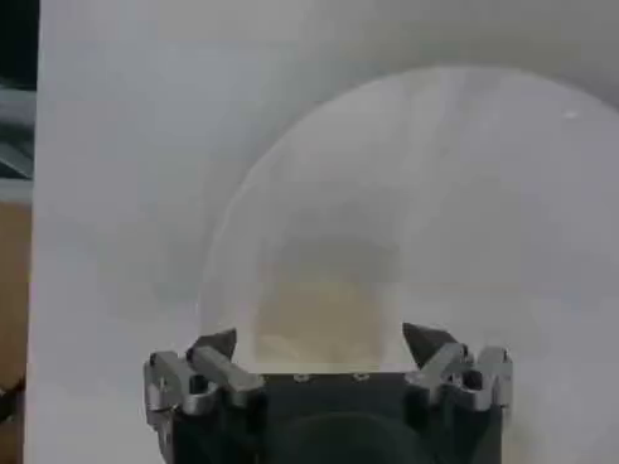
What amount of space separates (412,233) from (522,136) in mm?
87

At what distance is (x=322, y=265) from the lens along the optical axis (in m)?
0.259

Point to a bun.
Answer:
[318,309]

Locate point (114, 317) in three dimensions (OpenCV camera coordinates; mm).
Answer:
(-130, 56, 269)

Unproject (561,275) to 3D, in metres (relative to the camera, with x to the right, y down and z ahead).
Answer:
(0.160, 0.028, 0.261)

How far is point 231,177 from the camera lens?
26.5 cm

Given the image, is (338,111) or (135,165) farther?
(135,165)

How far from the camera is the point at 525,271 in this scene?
10.30 inches

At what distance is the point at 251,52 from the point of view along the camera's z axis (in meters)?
0.263

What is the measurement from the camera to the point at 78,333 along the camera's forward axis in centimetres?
26.9

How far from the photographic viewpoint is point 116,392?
27.0cm

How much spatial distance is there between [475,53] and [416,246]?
12.7 cm

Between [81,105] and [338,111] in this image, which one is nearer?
[338,111]

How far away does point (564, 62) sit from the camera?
0.260 meters

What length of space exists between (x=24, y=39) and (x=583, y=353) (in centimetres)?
86.4

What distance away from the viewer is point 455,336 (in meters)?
0.264

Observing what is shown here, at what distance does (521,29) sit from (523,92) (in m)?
0.051
